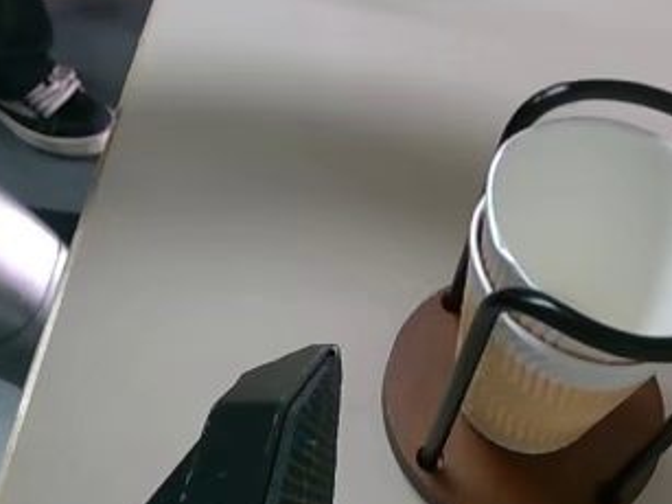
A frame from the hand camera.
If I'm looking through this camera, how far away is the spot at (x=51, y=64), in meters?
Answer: Looks like 1.264 meters.
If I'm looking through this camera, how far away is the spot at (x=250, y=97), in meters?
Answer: Looks like 0.374 meters.
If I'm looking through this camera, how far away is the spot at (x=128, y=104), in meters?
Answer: Looks like 0.365 meters.
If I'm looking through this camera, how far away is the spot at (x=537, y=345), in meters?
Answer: Looks like 0.218 meters.
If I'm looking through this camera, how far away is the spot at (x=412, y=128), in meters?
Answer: Looks like 0.373 meters.
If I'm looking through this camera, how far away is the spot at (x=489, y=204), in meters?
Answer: Looks like 0.219 meters.
